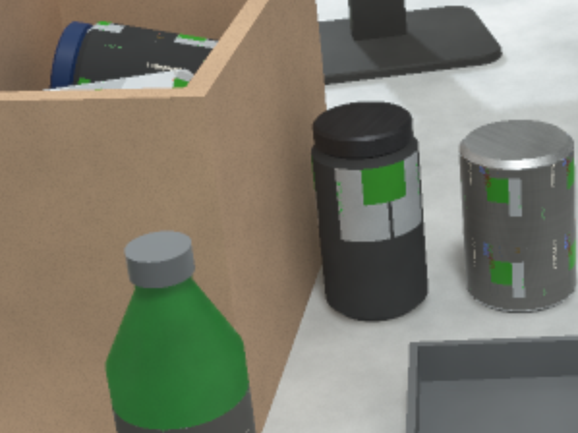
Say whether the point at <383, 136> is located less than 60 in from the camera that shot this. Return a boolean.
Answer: True
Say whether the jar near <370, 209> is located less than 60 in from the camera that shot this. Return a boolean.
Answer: True
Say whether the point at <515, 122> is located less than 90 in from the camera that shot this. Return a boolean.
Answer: True
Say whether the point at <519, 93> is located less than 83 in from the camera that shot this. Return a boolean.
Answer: True
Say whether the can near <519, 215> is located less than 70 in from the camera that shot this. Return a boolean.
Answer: True
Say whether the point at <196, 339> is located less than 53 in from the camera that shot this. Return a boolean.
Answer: True
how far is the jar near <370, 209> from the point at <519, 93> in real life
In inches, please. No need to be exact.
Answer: Approximately 17 in
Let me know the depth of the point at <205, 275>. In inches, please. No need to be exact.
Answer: Approximately 29 in
